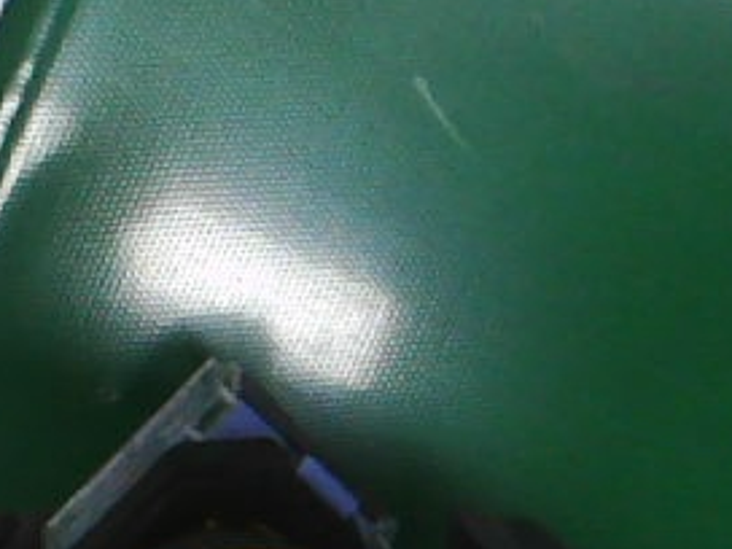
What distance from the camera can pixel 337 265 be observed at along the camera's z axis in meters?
0.193

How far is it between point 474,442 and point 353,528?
5.3cm

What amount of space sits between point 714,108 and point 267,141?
67 mm

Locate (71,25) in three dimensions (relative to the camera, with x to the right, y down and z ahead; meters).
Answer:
(-0.041, -0.035, 0.183)

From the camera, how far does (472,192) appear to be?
0.644ft

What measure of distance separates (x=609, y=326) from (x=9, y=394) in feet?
0.293

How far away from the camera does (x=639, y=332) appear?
203 millimetres

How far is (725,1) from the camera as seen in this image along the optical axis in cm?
20.2

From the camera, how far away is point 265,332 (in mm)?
191

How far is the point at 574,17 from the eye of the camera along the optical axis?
19.8 centimetres

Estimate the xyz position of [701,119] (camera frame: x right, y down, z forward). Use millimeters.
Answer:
(49, -23, 203)

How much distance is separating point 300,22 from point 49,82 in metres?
0.037

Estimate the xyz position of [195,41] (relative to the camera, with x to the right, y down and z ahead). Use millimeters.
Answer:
(-24, -33, 186)

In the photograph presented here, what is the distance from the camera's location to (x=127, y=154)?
0.185 meters

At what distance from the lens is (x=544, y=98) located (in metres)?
0.198

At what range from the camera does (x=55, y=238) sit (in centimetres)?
18.3

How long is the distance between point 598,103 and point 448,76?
0.91 inches

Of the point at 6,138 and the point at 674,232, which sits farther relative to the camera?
the point at 674,232

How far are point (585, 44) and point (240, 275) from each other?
6.1 centimetres
